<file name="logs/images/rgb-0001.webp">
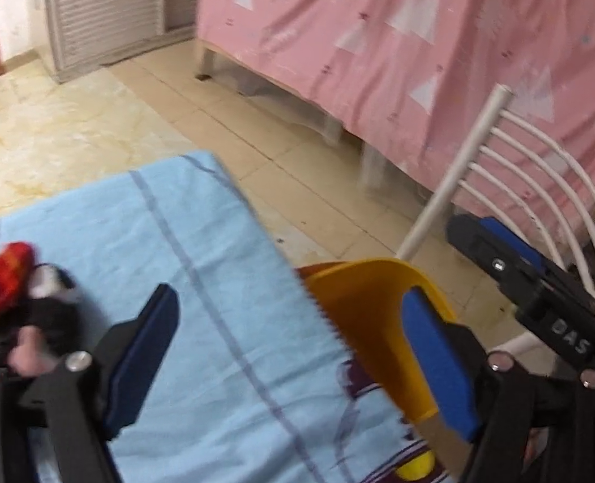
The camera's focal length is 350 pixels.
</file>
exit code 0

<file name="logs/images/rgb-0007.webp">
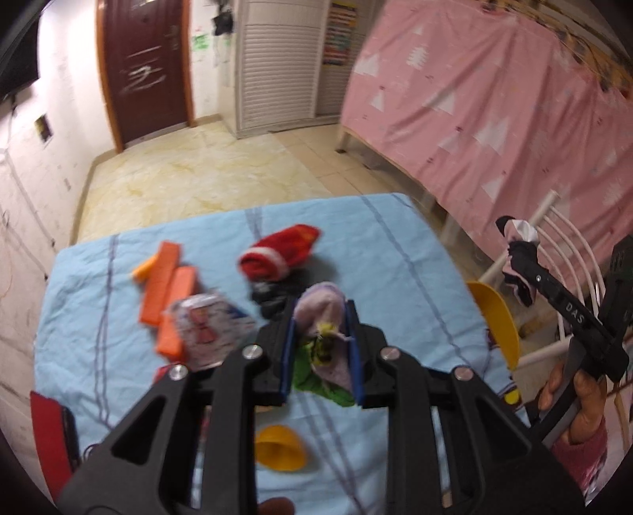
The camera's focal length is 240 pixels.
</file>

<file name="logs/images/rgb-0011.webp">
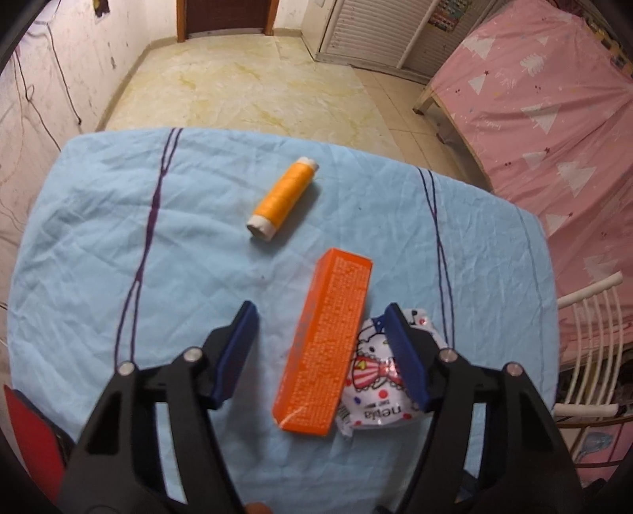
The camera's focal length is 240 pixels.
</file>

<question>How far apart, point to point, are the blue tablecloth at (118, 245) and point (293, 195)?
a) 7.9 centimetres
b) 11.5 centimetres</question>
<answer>b</answer>
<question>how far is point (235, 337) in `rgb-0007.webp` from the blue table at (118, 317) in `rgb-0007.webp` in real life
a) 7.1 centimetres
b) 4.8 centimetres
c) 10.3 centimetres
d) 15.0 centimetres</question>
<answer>d</answer>
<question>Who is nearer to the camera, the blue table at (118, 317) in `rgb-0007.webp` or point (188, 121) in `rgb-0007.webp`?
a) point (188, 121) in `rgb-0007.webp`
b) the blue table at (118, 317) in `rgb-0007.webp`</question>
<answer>b</answer>
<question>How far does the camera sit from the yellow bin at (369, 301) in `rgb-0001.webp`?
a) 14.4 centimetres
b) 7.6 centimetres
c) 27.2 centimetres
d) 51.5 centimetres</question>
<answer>d</answer>
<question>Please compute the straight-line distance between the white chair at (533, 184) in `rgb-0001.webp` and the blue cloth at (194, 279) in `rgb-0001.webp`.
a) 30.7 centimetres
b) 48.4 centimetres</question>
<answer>b</answer>
